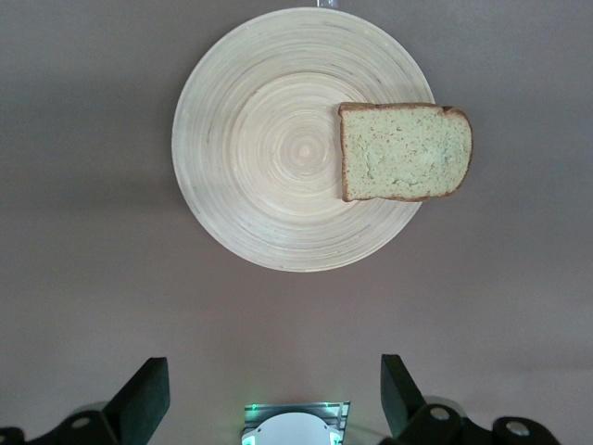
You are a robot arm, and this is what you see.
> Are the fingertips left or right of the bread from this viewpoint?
Left.
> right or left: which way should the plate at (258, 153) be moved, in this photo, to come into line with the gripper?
Right.
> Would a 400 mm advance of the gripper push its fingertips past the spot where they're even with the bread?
Yes.
